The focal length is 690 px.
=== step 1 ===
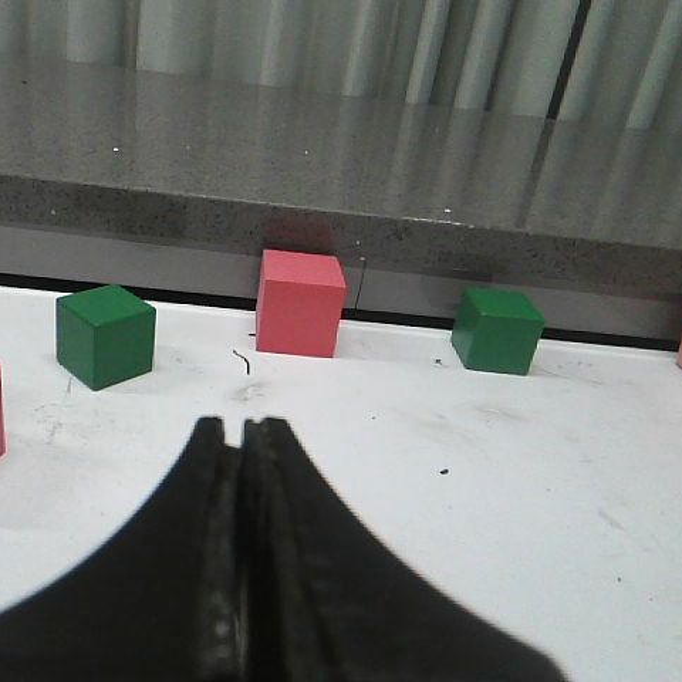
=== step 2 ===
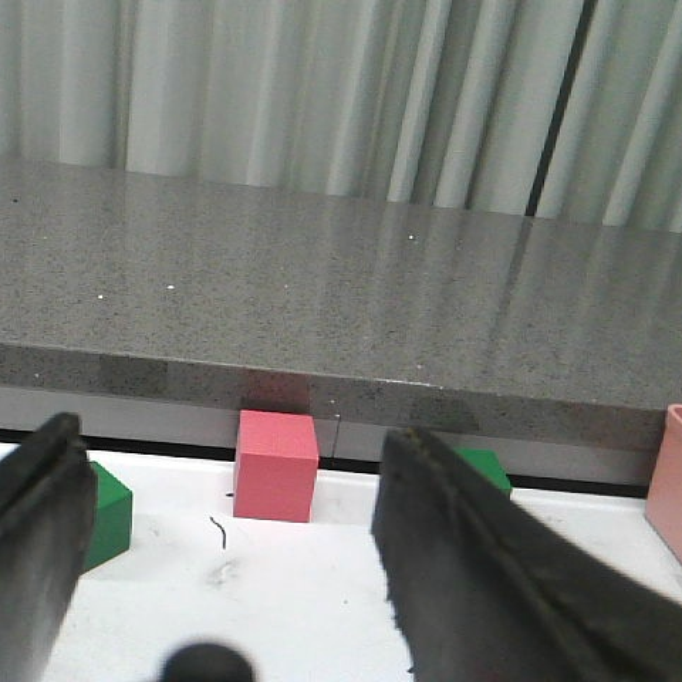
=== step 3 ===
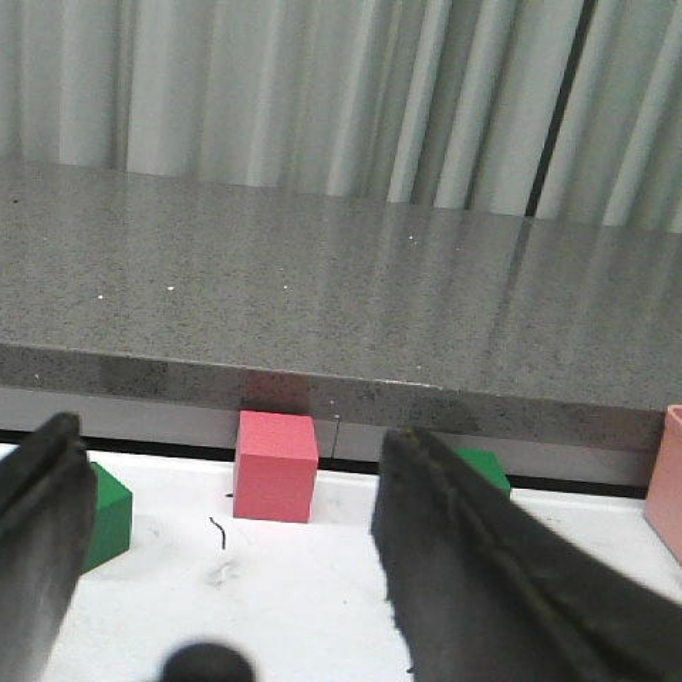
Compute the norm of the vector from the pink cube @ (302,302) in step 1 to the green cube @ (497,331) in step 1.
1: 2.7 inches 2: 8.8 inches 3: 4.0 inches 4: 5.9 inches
4
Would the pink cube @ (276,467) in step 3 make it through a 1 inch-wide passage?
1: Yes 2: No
2
